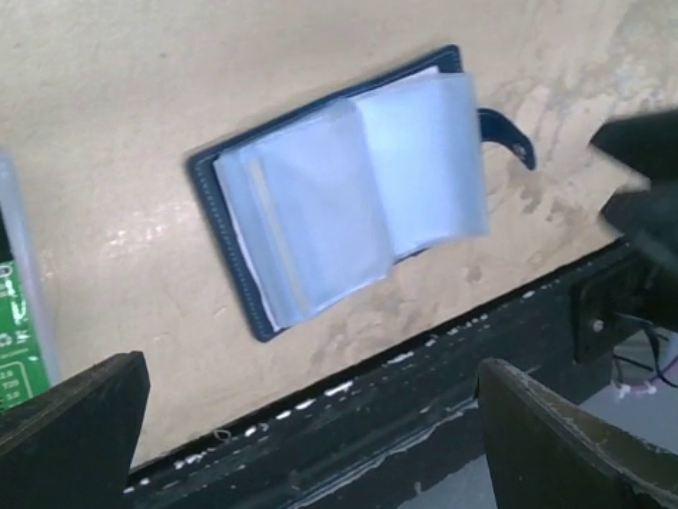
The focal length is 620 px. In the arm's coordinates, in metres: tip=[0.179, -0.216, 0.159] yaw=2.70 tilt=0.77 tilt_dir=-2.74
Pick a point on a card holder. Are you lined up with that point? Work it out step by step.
Card holder: at (344, 206)
Spot straight below the gripper: (134, 239)
Error right in the picture ≈ 0.099 m
Error up in the picture ≈ 0.007 m
Picture right, in the arm's axes = (cos(yaw), sin(yaw)) = (cos(2.70), sin(2.70)) = (-0.904, 0.427)
Picture up, in the arm's axes = (-sin(yaw), cos(yaw)) = (-0.427, -0.904)
Move = error right × picture right + error up × picture up = 0.099 × (-0.904, 0.427) + 0.007 × (-0.427, -0.904) = (-0.092, 0.036) m
Target = tip + move = (0.179, -0.216) + (-0.092, 0.036) = (0.087, -0.180) m
Distance to move = √((-0.092)² + 0.036²) = 0.099 m
Lined up (within 0.02 m)? 0.099 ≥ 0.02, so no
